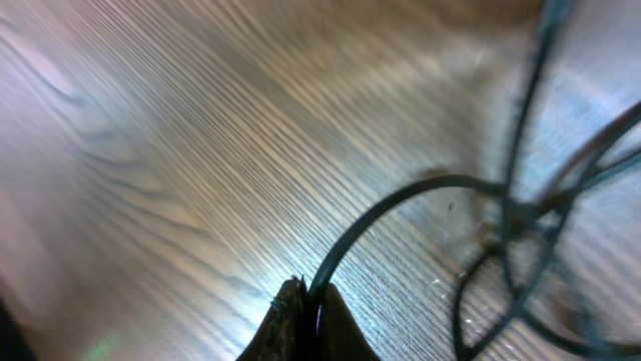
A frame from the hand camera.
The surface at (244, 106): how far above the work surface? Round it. roughly 0 inches
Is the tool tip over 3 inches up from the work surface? no
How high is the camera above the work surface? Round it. roughly 6 inches
